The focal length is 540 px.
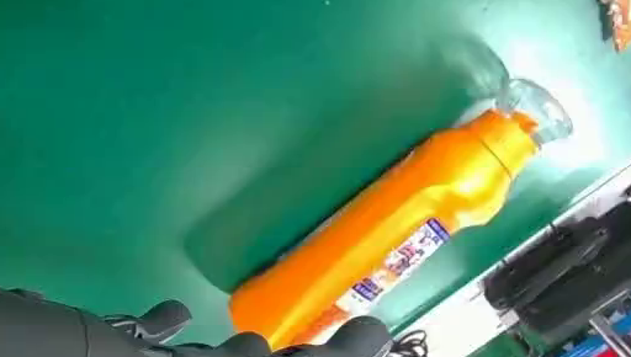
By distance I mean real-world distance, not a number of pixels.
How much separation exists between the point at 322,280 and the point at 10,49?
0.266m

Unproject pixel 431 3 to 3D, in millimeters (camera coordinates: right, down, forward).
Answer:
(66, -101, 324)

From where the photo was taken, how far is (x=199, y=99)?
280 mm

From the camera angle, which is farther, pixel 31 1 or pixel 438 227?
pixel 438 227

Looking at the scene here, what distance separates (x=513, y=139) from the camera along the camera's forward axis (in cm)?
39.9

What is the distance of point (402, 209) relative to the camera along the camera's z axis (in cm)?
39.5

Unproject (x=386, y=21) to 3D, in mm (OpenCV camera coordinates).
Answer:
(39, -89, 315)

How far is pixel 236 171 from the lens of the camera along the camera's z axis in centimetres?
33.9

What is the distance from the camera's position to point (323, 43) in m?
0.300

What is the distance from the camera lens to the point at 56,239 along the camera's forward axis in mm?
295

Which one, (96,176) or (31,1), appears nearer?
(31,1)

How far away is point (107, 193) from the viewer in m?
0.291

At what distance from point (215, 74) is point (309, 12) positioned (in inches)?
2.28

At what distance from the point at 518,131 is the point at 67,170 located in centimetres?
30.5

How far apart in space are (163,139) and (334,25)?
11.1cm

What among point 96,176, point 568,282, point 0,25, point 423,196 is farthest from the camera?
point 568,282

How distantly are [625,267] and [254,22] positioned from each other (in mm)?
804

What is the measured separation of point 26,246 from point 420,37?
26.6 cm

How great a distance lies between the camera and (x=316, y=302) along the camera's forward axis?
403 millimetres

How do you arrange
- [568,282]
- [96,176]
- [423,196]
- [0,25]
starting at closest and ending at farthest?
[0,25] → [96,176] → [423,196] → [568,282]

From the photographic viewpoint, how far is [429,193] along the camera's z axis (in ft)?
1.285

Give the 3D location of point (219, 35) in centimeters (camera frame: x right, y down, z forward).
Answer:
(-4.7, -6.9, 25.9)

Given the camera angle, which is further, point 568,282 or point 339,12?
point 568,282
